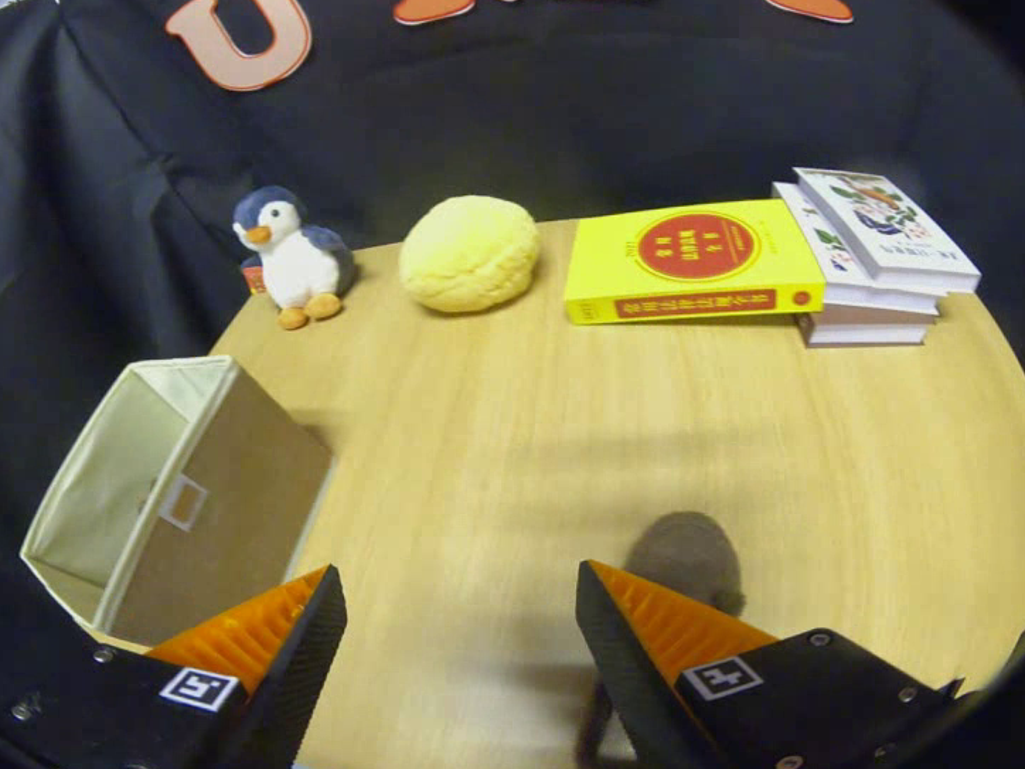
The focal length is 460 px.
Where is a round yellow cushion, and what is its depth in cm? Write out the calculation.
Pixel: (473, 241)
Edge pixels: (399, 254), (537, 254)
Apparent span = 537 − 399 = 138 px
Actual span ≈ 15.3 cm
Depth = focal length × actual span ÷ apparent span = 460 × 15.3 ÷ 138 = 51.0 cm
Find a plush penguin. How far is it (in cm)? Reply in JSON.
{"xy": [309, 265], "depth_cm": 60.2}
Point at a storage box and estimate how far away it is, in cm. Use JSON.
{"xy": [177, 510], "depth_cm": 27.3}
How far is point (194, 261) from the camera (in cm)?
94.9
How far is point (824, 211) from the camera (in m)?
0.37
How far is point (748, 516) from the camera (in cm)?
28.0
